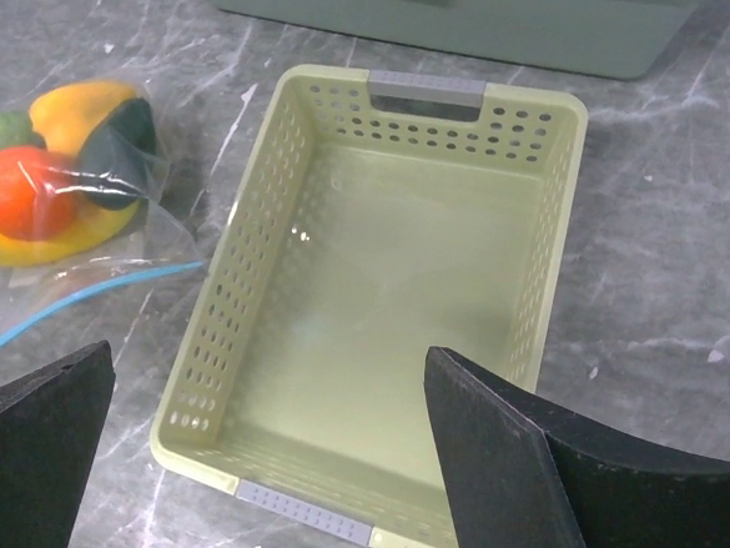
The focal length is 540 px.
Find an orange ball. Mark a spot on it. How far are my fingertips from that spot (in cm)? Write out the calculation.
Where the fingertips would meet: pixel (268, 357), depth ~ 14.9 cm
Orange ball: pixel (24, 176), depth ~ 40.9 cm
Ahead = object depth - fingertip depth = 40.9 - 14.9 = 26.0 cm
Right of the fingertips ~ -19.5 cm
Down from the fingertips ~ -10.4 cm
Distance = sqrt(ahead**2 + right**2 + down**2) = sqrt(26.0**2 + (-19.5)**2 + (-10.4)**2) = 34.1 cm
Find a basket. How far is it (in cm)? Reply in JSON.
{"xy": [387, 257], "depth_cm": 42.2}
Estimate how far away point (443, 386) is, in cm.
13.0
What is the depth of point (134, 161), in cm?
41.0
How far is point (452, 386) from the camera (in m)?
0.123
